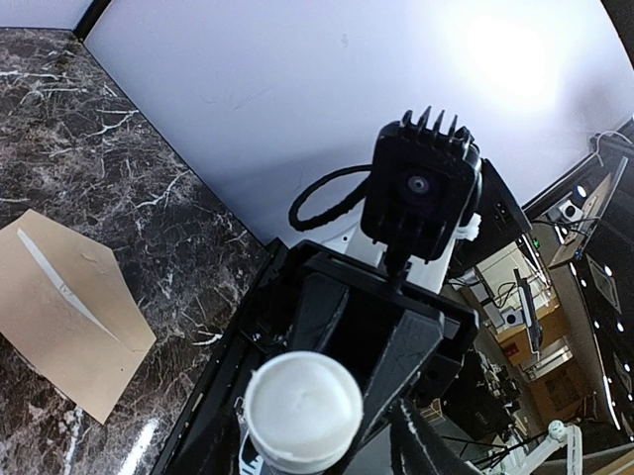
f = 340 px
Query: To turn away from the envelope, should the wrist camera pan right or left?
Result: Right
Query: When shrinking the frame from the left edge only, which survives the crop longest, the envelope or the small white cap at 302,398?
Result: The small white cap
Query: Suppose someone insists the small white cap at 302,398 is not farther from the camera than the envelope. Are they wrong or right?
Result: Right
